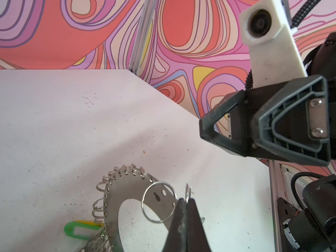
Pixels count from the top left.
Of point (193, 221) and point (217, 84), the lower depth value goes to point (193, 221).
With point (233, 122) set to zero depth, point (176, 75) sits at 21 inches.
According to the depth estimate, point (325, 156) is 4 inches from the camera.
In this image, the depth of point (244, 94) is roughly 6 inches.
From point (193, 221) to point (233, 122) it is 5 inches.
